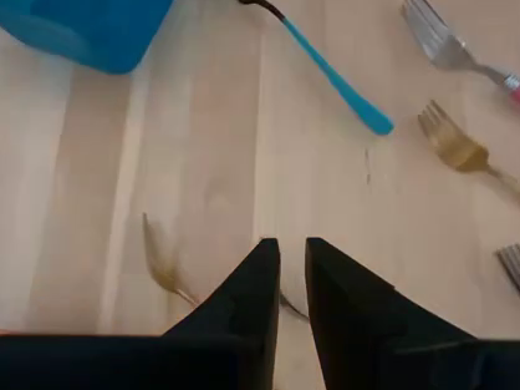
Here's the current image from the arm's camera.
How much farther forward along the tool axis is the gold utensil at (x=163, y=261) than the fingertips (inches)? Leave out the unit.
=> 5.1
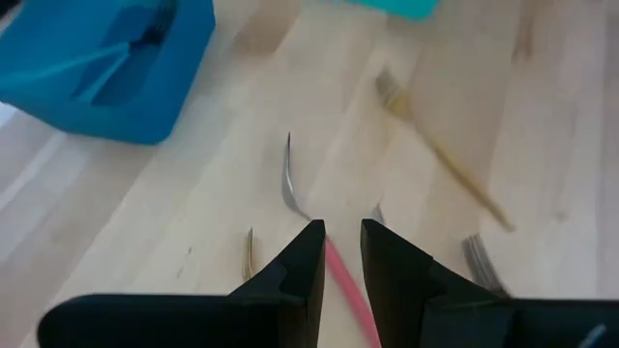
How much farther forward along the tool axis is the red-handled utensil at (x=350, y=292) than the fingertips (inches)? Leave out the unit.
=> 3.4
